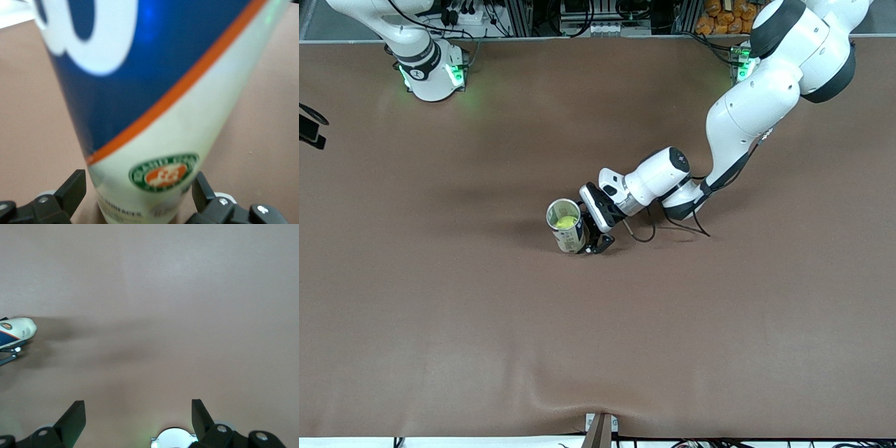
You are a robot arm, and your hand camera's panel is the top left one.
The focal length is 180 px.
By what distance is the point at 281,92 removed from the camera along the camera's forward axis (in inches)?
12.92

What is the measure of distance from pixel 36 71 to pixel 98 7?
31.7 centimetres

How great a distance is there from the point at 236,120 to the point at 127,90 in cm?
23.9

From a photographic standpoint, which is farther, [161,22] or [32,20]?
[32,20]

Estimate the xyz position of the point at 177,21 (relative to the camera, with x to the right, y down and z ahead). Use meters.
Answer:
(0.009, -0.031, 0.060)

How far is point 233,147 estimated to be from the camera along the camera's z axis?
0.231 metres

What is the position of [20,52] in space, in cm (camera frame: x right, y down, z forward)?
(-26.0, -12.4, 35.8)

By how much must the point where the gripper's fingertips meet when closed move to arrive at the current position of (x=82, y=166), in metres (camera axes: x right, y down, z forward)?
(-0.065, -0.005, 0.032)

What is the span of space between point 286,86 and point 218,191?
11.01 inches

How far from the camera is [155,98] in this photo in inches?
2.90

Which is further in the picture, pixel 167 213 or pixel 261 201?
pixel 261 201

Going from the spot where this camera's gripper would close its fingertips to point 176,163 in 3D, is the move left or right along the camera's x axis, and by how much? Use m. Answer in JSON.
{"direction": "right", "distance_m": 0.023}

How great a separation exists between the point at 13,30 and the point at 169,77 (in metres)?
0.518

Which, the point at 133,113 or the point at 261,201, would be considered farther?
the point at 261,201

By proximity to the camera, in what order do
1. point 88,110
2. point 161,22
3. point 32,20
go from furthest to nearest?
point 32,20
point 88,110
point 161,22

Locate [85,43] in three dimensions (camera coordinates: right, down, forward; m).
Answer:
(-0.025, -0.027, 0.068)

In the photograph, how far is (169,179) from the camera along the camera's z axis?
0.322ft

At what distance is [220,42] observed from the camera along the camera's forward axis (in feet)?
0.232

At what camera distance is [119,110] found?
0.254 ft

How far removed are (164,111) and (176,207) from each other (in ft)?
0.348

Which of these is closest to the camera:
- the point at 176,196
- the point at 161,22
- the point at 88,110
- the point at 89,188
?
the point at 161,22

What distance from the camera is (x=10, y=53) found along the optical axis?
1.148 ft

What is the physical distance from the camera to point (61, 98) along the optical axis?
0.271 m

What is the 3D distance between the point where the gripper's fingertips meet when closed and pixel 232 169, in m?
0.113

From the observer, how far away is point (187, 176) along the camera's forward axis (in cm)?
10.5

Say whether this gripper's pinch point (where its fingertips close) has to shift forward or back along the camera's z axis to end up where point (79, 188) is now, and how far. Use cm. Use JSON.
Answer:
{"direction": "back", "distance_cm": 2.7}

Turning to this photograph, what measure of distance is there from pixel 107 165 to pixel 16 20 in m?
0.562
